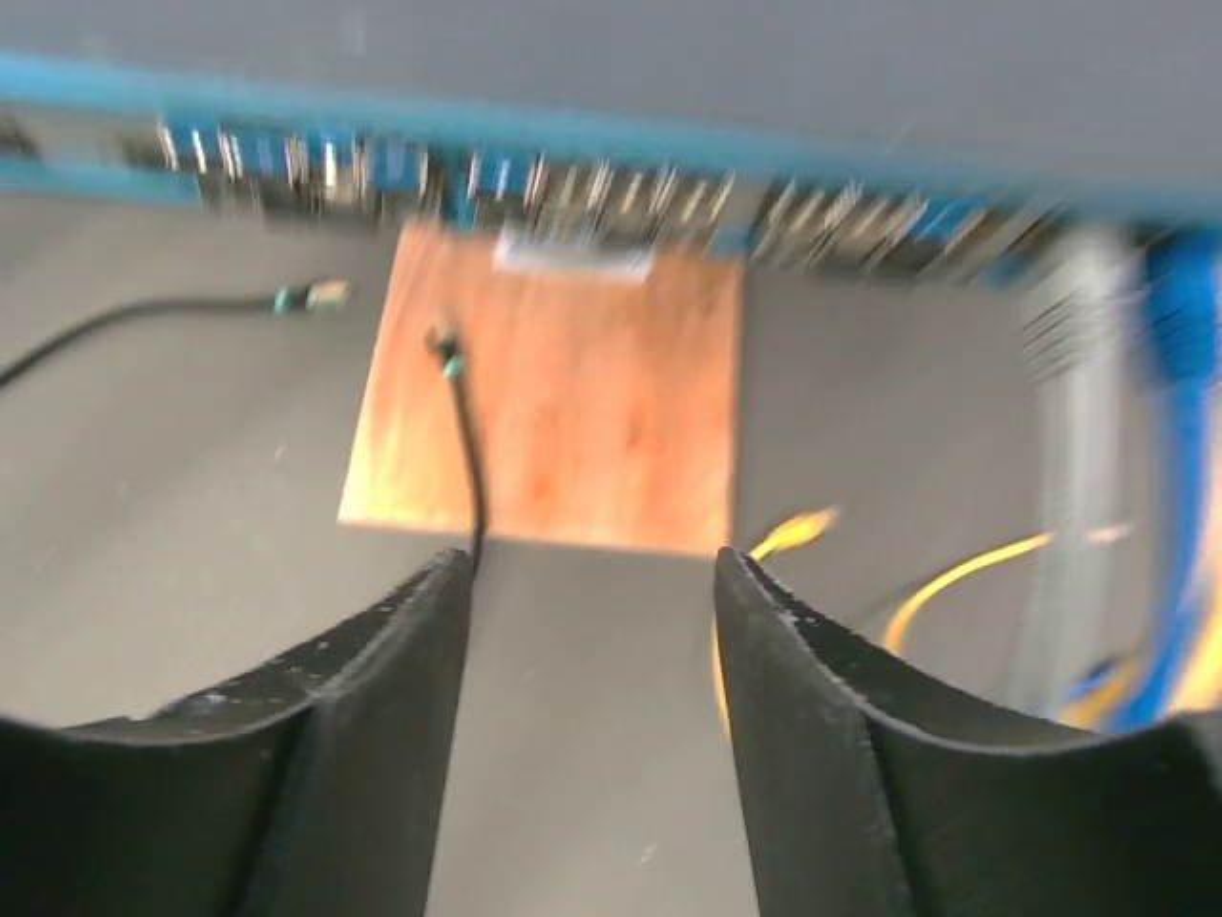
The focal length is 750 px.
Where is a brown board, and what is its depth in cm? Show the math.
Pixel: (600, 377)
Edges: (370, 373), (733, 407)
Apparent size = sqrt((733 - 370)^2 + (407 - 373)^2) = 365 px
Real size: about 22.1 cm
Distance = focal length * real size / apparent size = 750 * 22.1 / 365 = 45.4 cm
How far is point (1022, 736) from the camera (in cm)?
6.3
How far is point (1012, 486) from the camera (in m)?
0.448
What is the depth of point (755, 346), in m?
0.473
